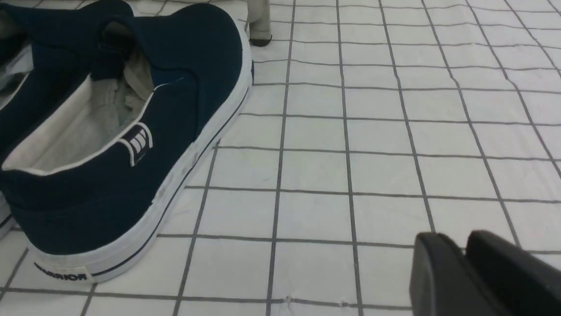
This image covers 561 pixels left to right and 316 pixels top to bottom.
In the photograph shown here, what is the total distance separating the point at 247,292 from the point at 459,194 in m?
0.15

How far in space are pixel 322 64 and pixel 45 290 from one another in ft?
0.91

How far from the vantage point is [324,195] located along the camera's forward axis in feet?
0.94

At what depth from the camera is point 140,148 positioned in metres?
0.23

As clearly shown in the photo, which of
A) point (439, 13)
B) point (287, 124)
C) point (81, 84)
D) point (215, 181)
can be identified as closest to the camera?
point (81, 84)

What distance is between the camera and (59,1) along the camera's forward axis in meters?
0.49

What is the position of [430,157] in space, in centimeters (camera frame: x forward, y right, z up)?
(31.1, 10.5, 0.1)

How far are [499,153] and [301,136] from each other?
140 mm

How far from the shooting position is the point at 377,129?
33.3 centimetres

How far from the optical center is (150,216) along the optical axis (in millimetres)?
246

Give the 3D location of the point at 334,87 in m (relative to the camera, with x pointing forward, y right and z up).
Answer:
(0.372, 0.045, 0.059)

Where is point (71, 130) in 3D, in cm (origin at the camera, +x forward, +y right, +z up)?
(26.4, -12.4, 1.6)

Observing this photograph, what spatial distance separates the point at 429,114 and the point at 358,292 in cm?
17.0

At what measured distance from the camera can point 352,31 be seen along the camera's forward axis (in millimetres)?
443

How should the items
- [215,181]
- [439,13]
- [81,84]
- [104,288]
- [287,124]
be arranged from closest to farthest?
[104,288], [81,84], [215,181], [287,124], [439,13]

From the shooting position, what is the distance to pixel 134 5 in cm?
48.4

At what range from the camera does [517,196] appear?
284 millimetres

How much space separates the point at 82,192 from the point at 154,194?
0.155ft

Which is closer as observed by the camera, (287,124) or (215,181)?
(215,181)

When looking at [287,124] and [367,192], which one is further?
[287,124]

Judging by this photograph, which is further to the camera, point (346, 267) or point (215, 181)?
point (215, 181)

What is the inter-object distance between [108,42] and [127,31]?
1.4 cm

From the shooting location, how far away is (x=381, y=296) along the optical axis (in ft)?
0.77
